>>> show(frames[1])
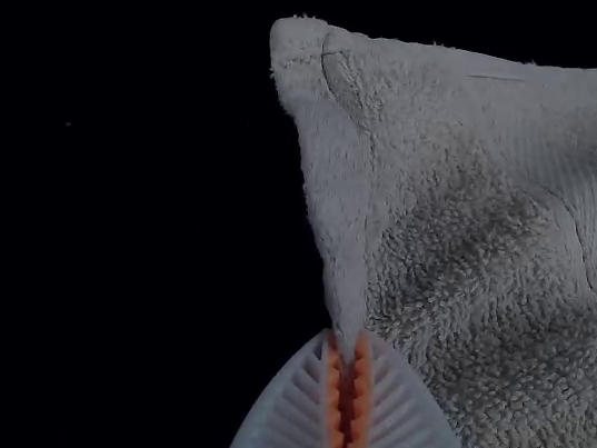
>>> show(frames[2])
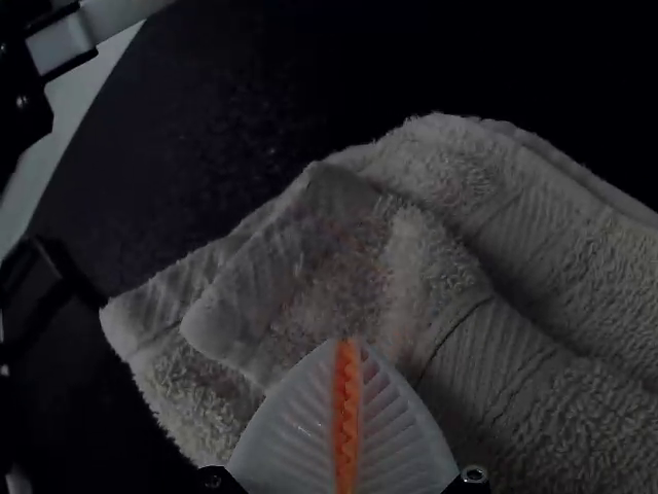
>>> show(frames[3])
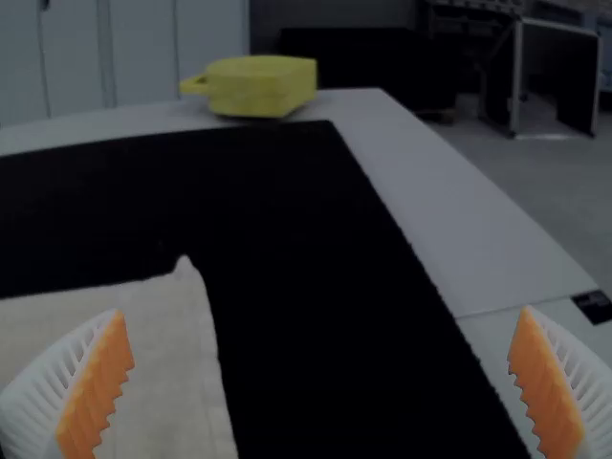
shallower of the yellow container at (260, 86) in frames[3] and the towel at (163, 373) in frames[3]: The towel
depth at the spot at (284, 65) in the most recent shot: 92.9 cm
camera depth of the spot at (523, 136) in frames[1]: 17.0 cm
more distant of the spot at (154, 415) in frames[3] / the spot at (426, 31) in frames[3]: The spot at (426, 31) in frames[3]
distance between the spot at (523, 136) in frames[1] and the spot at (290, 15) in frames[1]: 10.6 cm
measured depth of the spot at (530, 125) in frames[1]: 17.1 cm
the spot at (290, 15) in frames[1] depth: 22.7 cm
